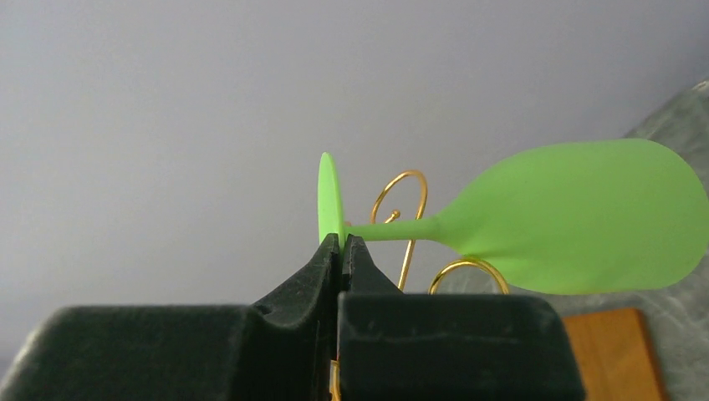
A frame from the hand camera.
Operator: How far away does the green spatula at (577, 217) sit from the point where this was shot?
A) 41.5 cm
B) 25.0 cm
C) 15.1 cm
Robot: C
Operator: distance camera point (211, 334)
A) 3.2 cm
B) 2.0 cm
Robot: A
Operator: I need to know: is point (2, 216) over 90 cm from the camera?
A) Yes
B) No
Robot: B
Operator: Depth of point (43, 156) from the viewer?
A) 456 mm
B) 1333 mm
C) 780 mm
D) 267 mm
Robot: A
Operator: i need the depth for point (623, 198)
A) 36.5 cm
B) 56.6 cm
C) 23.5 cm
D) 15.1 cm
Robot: D
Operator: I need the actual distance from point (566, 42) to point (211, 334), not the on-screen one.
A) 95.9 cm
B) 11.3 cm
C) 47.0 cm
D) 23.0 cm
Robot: C
